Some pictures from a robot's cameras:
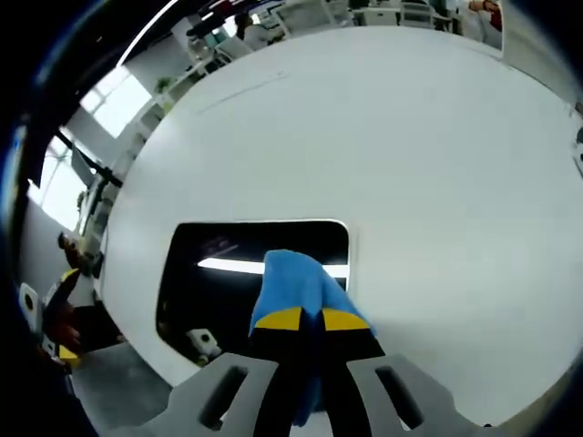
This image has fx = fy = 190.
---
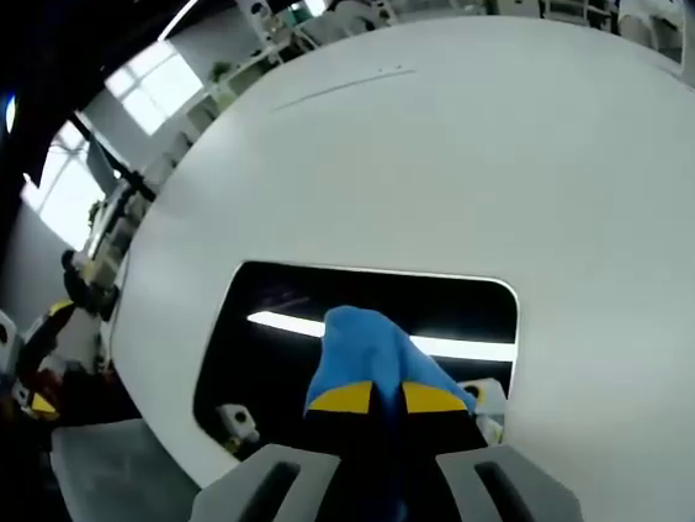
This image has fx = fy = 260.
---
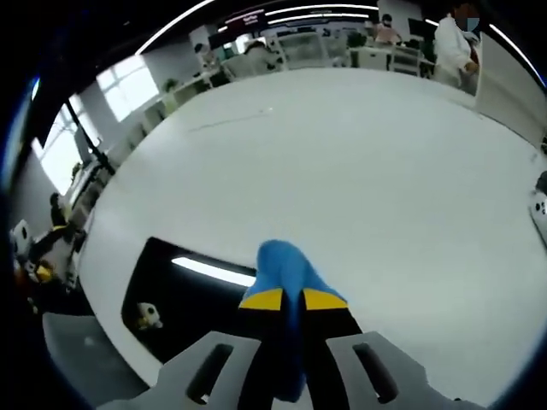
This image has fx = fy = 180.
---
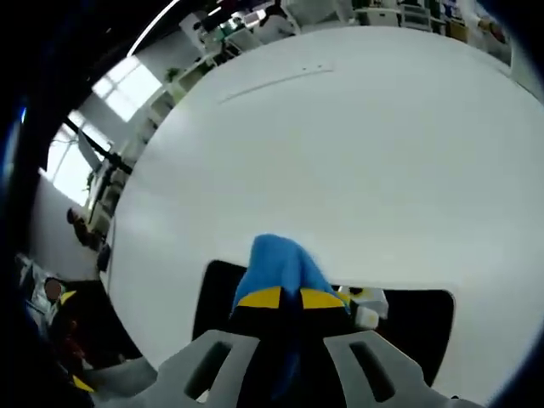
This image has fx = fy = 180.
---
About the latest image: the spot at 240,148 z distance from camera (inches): 9.7
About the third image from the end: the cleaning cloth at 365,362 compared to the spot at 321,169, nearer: cleaning cloth at 365,362
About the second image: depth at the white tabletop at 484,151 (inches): 7.4
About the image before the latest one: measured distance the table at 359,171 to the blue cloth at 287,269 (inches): 7.1
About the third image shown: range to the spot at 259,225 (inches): 8.5
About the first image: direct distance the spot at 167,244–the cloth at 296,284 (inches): 8.8
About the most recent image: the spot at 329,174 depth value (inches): 6.7
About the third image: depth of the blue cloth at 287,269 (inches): 4.7
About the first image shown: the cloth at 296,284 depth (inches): 4.8
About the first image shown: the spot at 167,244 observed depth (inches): 9.1
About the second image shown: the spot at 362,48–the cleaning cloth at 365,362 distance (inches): 29.9
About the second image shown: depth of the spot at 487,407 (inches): 3.9
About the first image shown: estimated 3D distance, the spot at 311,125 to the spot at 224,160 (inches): 5.3
